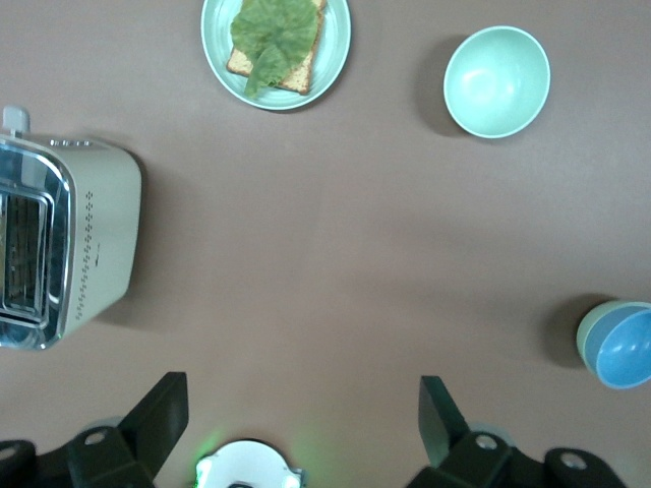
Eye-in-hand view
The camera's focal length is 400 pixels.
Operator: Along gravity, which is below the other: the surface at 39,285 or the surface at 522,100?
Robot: the surface at 522,100
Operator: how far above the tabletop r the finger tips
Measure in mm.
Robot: 456mm
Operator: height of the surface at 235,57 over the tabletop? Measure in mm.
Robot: 23mm
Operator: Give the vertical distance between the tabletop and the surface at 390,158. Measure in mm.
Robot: 0mm
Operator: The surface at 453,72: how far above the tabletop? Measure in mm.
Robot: 30mm
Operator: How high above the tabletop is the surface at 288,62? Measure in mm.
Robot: 37mm
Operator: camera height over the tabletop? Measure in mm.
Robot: 599mm
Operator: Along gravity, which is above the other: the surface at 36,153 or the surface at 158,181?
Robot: the surface at 36,153
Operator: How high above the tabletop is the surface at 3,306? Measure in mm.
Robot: 172mm
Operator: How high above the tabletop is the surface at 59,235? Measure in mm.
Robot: 177mm
